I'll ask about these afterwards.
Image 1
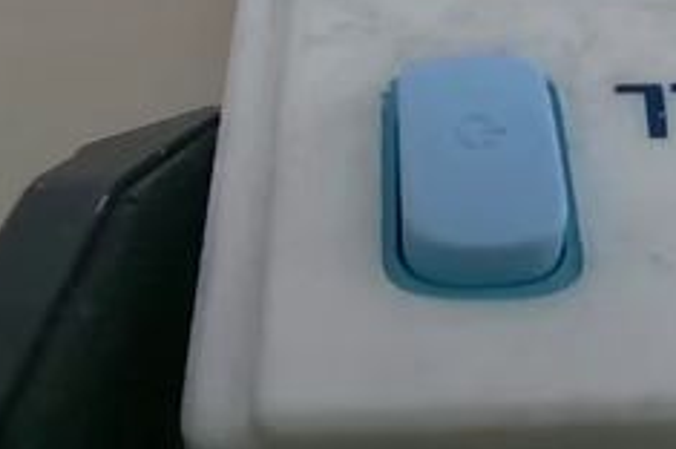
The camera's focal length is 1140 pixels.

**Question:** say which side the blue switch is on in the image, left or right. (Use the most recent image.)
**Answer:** right

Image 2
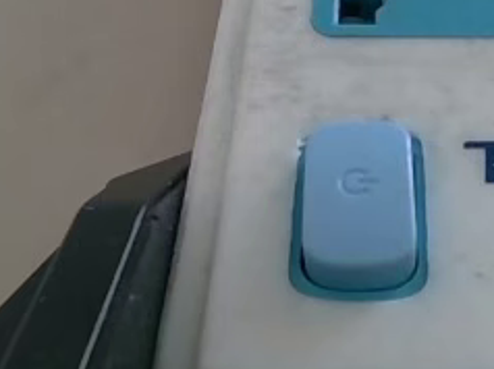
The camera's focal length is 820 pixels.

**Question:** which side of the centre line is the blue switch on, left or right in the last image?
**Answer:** right

